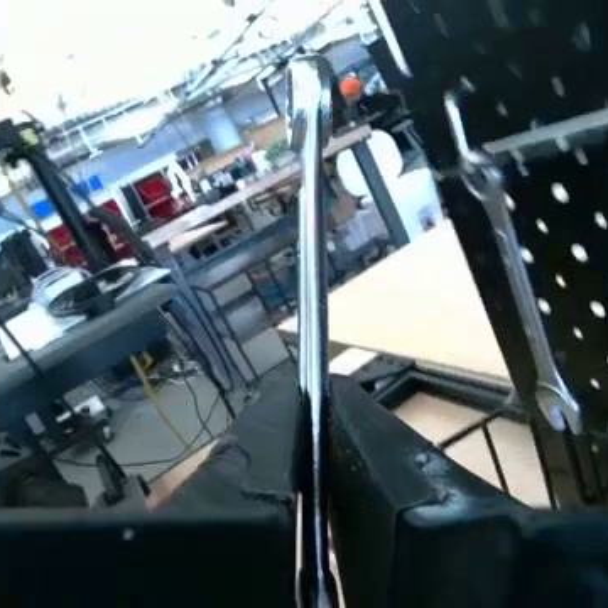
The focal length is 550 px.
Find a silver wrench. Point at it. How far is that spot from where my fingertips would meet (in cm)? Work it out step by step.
Where the fingertips would meet: pixel (310, 400), depth ≈ 10.9 cm
Silver wrench: pixel (482, 178), depth ≈ 23.2 cm
Ahead = object depth - fingertip depth = 23.2 - 10.9 = 12.3 cm
Right of the fingertips ≈ 8.5 cm
Down from the fingertips ≈ -7.4 cm
Total distance = √(ahead² + right² + down²) = √(12.3² + 8.5² + (-7.4)²) = 16.7 cm
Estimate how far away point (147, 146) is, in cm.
409.9
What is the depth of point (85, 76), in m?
3.83
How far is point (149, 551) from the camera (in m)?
0.03
